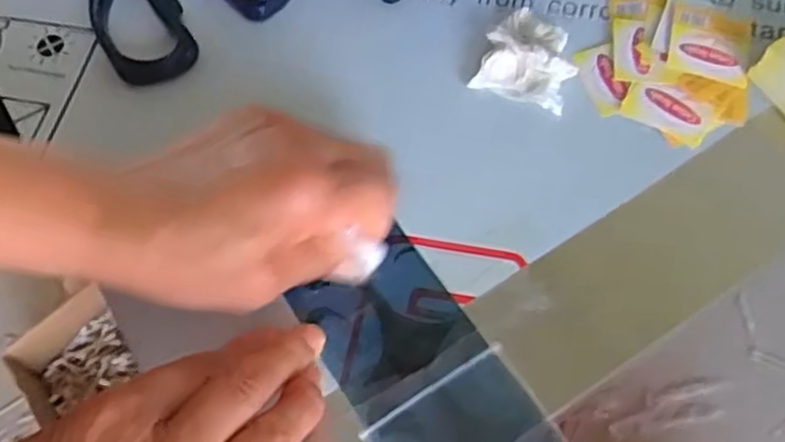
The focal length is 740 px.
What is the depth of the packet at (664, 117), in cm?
35.1
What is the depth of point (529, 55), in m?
0.358
